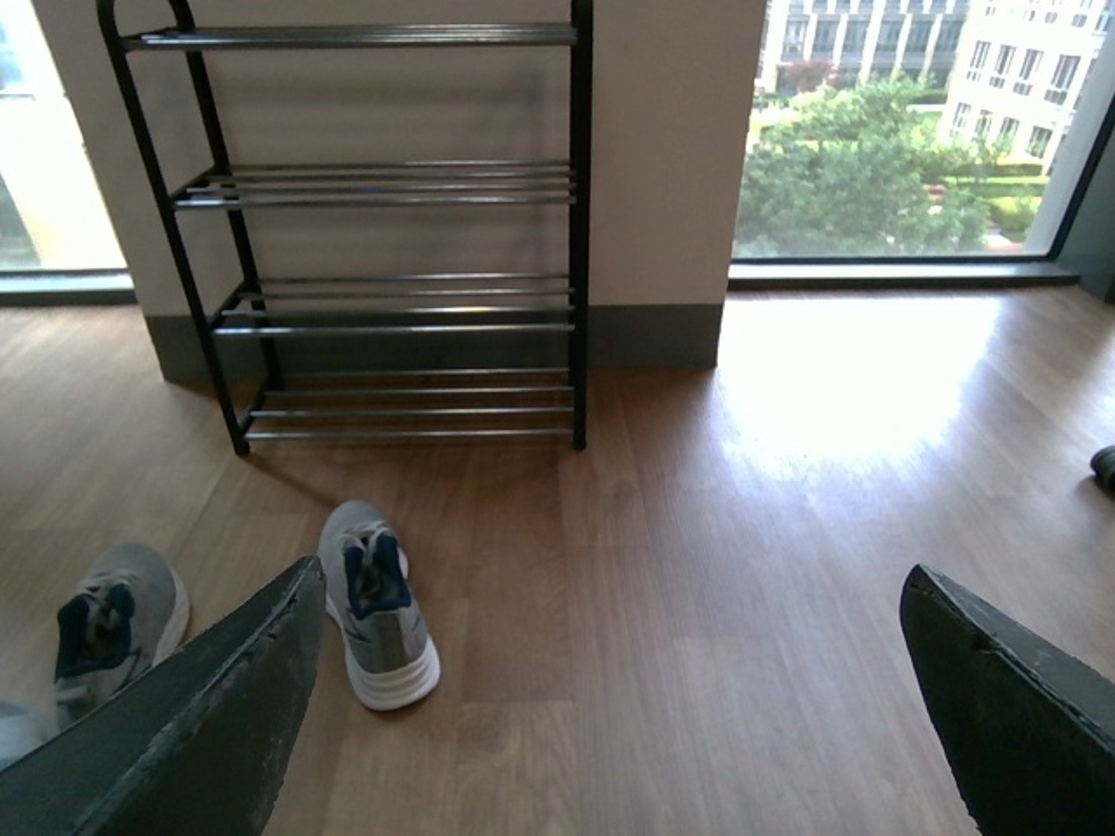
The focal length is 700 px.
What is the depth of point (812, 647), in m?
0.708
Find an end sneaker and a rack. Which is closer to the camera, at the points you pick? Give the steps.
End sneaker: pixel (392, 662), depth ≈ 60.4 cm
Rack: pixel (497, 399), depth ≈ 109.8 cm
Comparison: 60.4 < 109.8
Closer: end sneaker
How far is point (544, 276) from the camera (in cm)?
108.6
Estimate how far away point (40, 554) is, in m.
0.809
